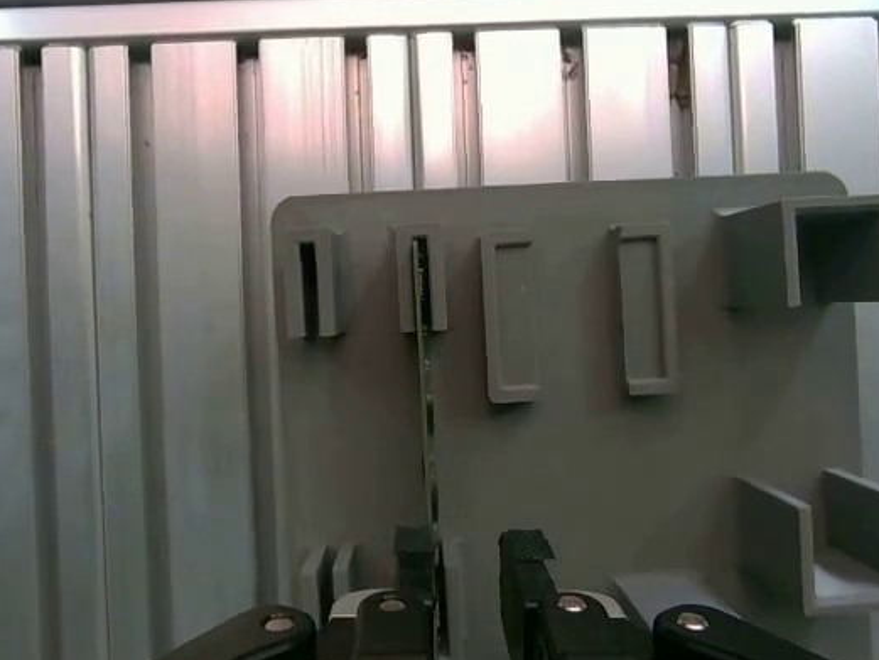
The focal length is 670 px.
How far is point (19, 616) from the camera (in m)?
0.240
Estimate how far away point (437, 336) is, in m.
0.236
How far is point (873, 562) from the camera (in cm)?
21.3
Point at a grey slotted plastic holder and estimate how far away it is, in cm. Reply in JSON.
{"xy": [641, 343], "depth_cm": 22.8}
